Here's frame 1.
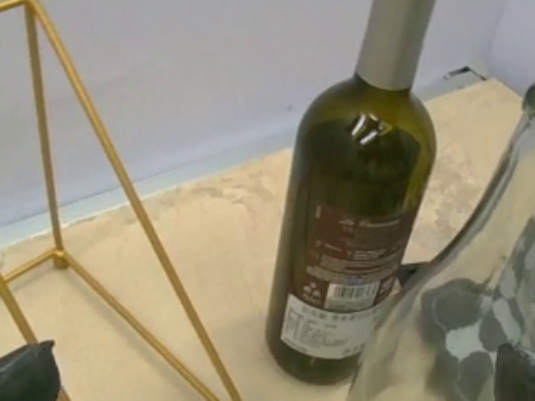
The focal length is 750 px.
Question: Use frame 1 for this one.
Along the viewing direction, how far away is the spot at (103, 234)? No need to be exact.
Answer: 57 centimeters

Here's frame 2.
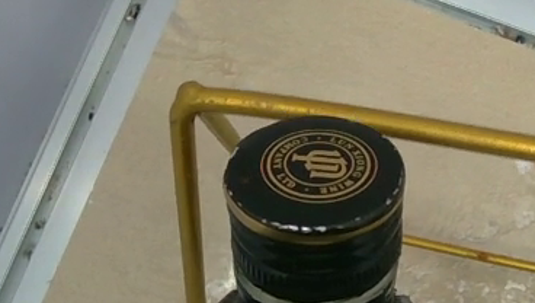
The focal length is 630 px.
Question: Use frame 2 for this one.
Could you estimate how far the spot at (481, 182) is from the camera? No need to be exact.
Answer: 31 centimeters

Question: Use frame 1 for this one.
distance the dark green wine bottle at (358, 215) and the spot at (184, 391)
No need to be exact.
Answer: 18 centimeters

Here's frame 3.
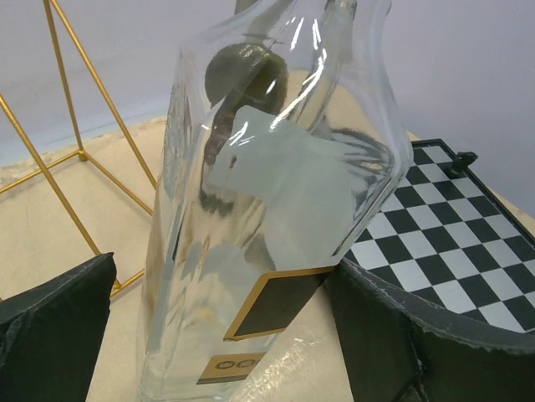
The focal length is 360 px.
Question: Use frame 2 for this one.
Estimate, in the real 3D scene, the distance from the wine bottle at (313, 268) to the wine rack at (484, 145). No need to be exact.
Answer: 4 centimeters

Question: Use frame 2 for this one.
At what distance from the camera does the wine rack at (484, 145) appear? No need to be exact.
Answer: 11 centimeters

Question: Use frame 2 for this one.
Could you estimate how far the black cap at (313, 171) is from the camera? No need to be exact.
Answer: 10 centimeters

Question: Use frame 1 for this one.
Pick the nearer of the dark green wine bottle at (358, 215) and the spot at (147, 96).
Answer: the dark green wine bottle at (358, 215)

